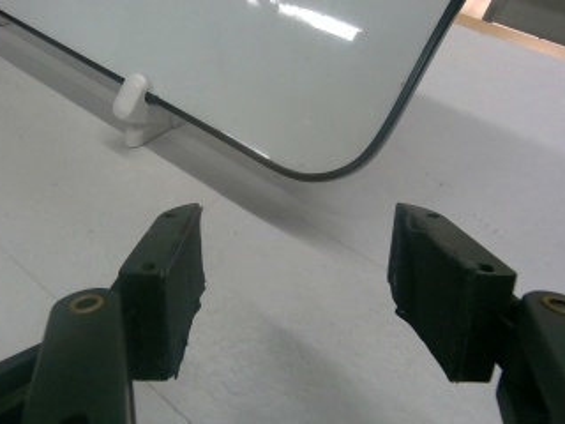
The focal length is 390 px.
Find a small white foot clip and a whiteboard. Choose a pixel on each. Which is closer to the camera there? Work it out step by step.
Small white foot clip: pixel (149, 119), depth ≈ 19.0 cm
Whiteboard: pixel (292, 73), depth ≈ 15.5 cm
Depths: 15.5 < 19.0
Answer: whiteboard
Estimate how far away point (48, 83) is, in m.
0.227
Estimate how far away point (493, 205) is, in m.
0.196
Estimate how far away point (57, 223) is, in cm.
16.2
